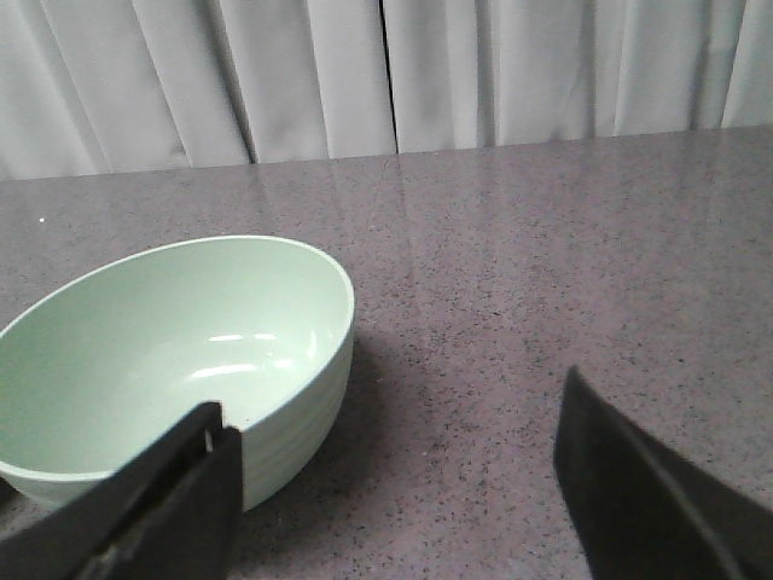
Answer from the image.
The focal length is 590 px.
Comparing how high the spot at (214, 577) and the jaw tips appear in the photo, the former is lower.
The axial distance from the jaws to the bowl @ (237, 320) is 27 cm.
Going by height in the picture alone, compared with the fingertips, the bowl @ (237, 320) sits higher.
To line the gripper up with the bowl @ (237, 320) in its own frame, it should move 11 cm to the left and 10 cm down.
